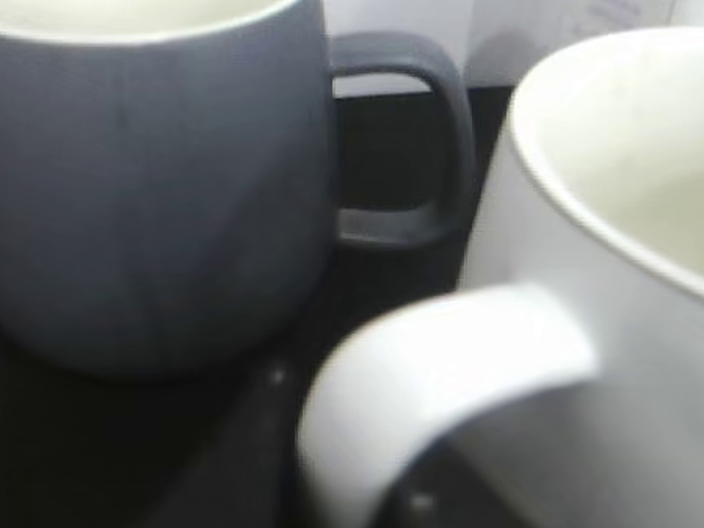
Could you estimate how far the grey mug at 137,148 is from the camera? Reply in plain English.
From the look of it, the grey mug at 137,148 is 0.140 m from the camera.
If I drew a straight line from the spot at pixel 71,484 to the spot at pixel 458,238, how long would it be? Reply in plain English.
From the spot at pixel 71,484 to the spot at pixel 458,238 it is 0.122 m.
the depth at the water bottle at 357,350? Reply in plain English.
No water bottle in view, so I can't say.
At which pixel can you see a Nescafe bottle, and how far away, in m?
I don't see the Nescafe bottle anywhere in the frame.
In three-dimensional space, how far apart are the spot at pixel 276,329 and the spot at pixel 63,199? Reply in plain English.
In the real scene, the spot at pixel 276,329 and the spot at pixel 63,199 are separated by 0.060 m, point to point.
